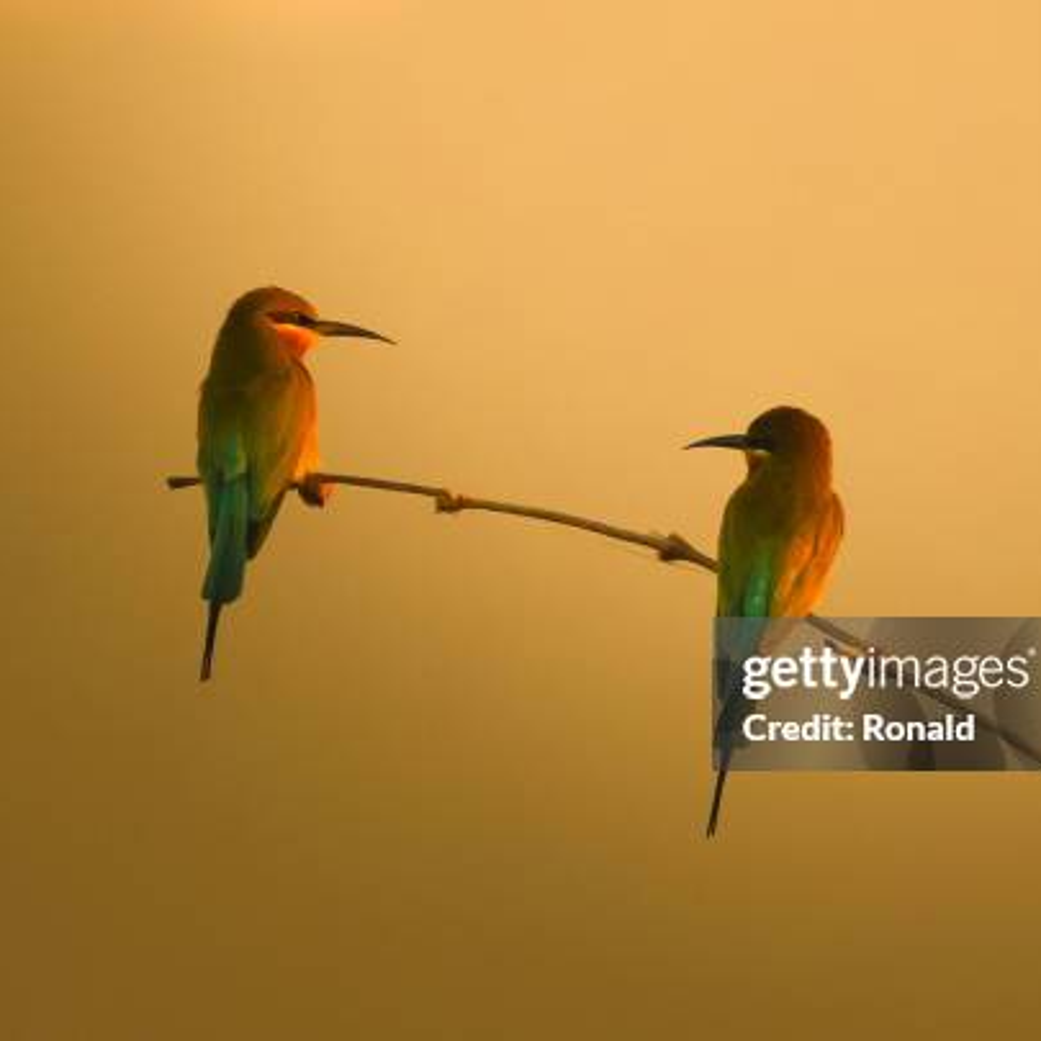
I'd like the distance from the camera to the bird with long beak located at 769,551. Maybe 1.34 m.
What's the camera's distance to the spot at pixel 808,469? 1.36 m from the camera.
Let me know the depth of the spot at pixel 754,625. That's 1.34 m.
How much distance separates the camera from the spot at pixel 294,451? 1.35 m or so.
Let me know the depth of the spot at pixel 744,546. Somewhere near 1.34 m.
